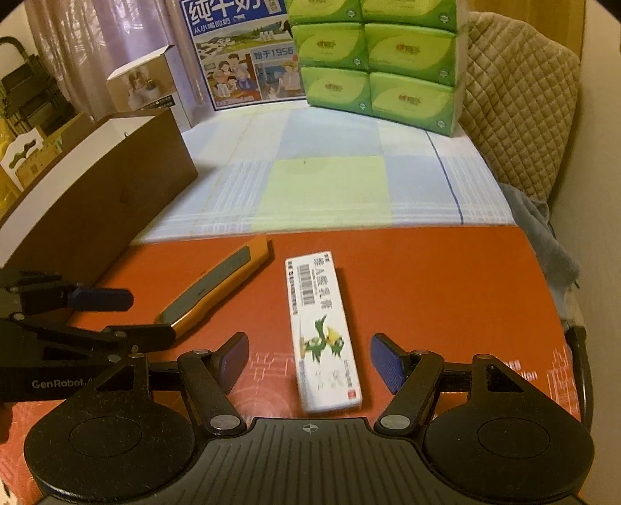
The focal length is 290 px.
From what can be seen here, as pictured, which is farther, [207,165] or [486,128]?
[486,128]

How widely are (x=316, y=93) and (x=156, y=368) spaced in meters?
0.497

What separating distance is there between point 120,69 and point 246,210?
17.96 inches

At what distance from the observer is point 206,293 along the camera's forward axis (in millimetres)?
243

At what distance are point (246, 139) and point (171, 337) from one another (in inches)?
14.29

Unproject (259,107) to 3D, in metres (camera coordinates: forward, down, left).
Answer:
(0.510, -0.319, 0.104)

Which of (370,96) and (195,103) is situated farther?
(195,103)

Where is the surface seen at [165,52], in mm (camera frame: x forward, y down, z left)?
(376, -401, 271)

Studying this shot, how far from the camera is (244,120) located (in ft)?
1.584

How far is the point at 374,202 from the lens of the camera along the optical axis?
304 mm

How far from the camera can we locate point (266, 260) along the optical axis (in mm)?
279

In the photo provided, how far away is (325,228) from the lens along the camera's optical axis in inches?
11.57

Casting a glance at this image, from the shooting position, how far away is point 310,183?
0.338 meters

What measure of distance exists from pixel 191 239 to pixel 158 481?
0.308 metres

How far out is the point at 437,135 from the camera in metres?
0.370

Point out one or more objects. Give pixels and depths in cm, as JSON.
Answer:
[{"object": "red mat", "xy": [446, 288], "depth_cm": 23.1}, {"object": "white medicine box", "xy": [323, 334], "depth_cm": 19.7}]

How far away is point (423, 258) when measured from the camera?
25.3 cm

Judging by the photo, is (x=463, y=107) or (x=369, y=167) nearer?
(x=369, y=167)
